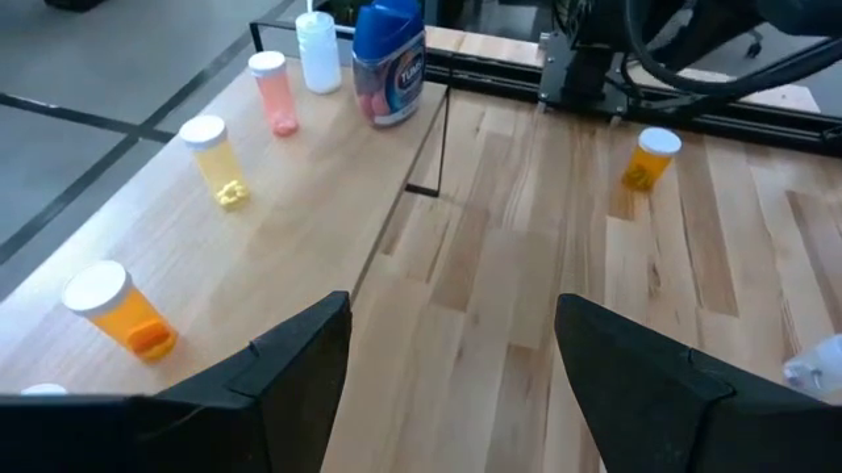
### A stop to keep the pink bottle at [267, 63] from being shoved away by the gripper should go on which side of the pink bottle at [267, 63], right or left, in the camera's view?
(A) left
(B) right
A

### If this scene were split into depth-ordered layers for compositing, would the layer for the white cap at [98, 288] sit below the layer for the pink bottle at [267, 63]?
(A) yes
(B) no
B

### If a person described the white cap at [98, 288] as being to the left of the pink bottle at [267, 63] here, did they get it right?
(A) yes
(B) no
A

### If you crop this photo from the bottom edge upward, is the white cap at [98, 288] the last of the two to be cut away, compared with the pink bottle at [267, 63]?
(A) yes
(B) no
B

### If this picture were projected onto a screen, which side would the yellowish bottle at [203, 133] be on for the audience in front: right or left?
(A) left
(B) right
A

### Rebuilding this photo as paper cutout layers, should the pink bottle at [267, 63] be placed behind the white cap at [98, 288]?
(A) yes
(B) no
A

